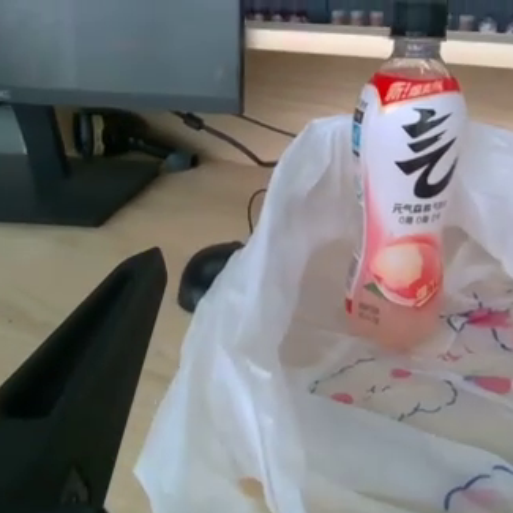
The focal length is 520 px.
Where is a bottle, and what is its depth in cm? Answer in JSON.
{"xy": [412, 104], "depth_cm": 27.0}
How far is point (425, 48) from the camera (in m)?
0.273
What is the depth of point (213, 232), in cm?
51.6
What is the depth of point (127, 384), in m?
0.097
